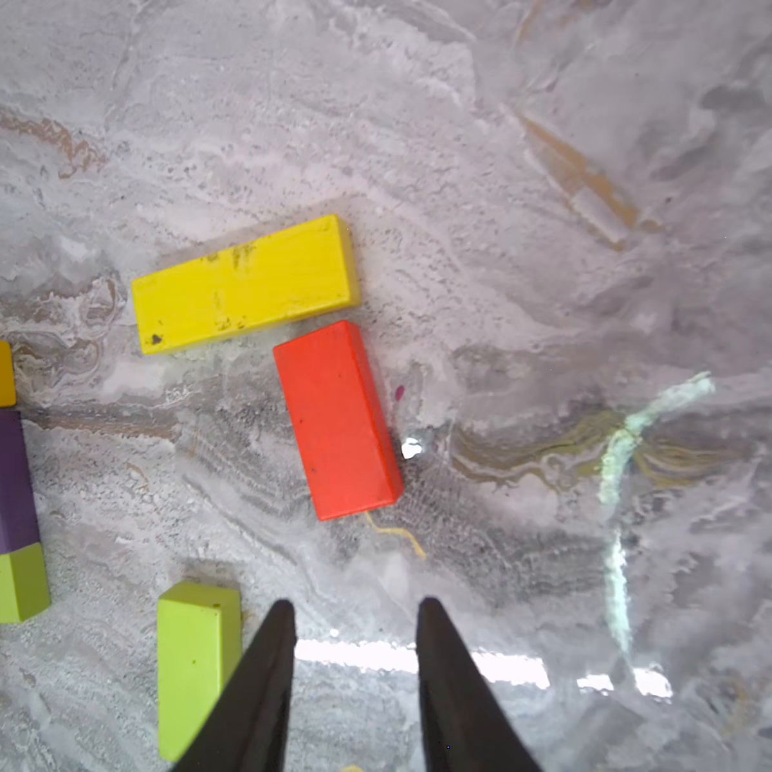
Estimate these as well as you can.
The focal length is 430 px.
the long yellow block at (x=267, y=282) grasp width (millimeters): 29
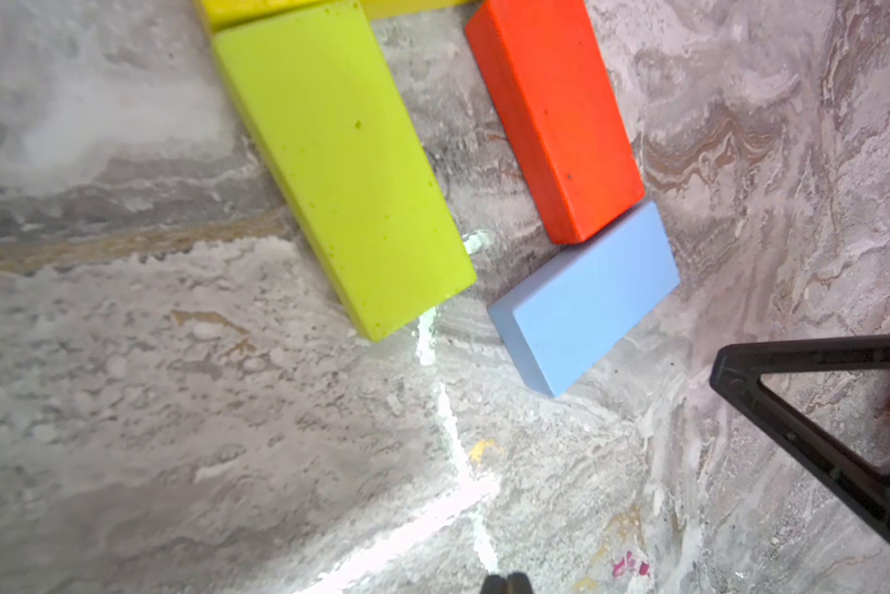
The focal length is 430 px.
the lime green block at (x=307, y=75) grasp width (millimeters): 30
